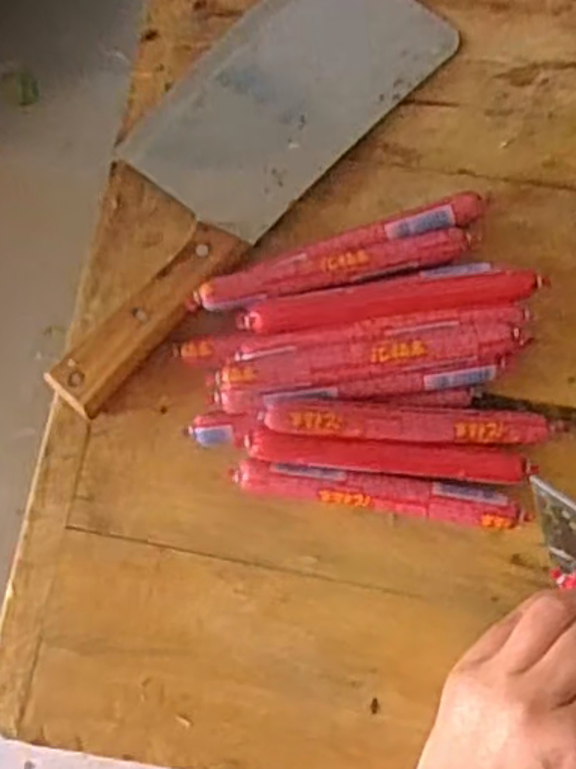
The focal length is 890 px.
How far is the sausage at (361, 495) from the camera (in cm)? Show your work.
Opposite edges: (232, 474), (525, 515)
Real size: about 14.1 cm
Apparent size = sqrt((525 - 232)^2 + (515 - 474)^2) = 296 px
Depth = focal length * real size / apparent size = 890 * 14.1 / 296 = 42.4 cm
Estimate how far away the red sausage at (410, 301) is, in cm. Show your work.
Opposite edges: (243, 319), (542, 280)
Real size: about 14.7 cm
Apparent size = sqrt((542 - 243)^2 + (319 - 280)^2) = 302 px
Depth = focal length * real size / apparent size = 890 * 14.7 / 302 = 43.3 cm
